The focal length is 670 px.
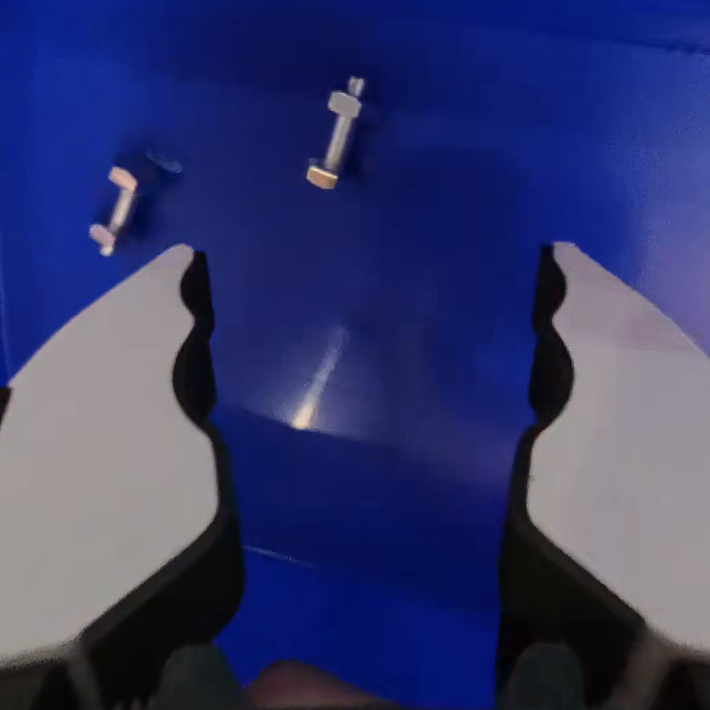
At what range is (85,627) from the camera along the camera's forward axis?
0.214 ft

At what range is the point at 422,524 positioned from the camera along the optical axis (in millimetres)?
228

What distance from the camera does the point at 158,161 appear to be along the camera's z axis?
20.0 cm

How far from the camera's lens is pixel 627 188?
0.167 metres

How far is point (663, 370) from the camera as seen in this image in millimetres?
92

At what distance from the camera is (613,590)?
0.066 meters
